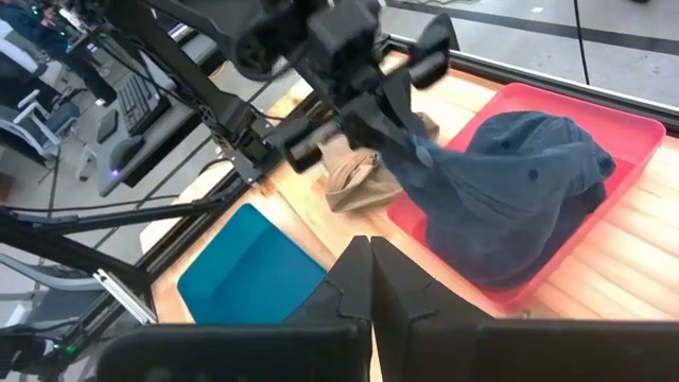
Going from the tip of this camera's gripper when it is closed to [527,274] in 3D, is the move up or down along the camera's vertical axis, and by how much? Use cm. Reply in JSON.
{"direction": "down", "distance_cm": 6.7}

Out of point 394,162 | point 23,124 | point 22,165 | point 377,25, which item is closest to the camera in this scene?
point 377,25

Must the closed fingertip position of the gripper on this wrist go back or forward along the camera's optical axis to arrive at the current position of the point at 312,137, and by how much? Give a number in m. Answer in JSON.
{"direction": "forward", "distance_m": 0.199}

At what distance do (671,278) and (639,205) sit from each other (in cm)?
8.3

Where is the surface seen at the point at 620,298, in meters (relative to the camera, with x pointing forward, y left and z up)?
(0.343, -0.285, -0.106)

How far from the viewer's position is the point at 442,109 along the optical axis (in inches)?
23.29

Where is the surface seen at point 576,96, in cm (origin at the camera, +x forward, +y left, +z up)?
(45.7, -32.1, 13.1)

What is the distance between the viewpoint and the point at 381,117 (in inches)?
11.28

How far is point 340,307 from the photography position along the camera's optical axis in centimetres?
6.3

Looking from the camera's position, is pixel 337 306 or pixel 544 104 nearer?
pixel 337 306

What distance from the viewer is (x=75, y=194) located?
3.43m

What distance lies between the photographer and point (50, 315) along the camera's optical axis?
1444mm

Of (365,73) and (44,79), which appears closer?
(365,73)

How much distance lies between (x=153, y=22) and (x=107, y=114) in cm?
96.3

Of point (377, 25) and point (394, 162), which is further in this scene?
point (394, 162)

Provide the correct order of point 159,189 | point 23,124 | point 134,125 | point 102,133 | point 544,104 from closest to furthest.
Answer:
point 544,104, point 134,125, point 102,133, point 159,189, point 23,124

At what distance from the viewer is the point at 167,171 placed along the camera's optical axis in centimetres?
284.0

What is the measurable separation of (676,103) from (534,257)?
1432mm

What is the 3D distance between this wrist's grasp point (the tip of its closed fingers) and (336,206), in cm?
43.9

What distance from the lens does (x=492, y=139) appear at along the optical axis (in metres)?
0.41

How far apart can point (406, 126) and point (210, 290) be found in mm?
492

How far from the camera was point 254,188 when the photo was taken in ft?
2.40

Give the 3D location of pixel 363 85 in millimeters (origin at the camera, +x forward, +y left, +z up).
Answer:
(299, -23, 94)

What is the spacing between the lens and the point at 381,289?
0.08 metres

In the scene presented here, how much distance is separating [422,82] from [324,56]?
0.11m

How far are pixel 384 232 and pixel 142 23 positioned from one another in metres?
0.46

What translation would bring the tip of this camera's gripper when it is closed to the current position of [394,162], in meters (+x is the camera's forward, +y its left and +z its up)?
(0.198, -0.040, 0.046)
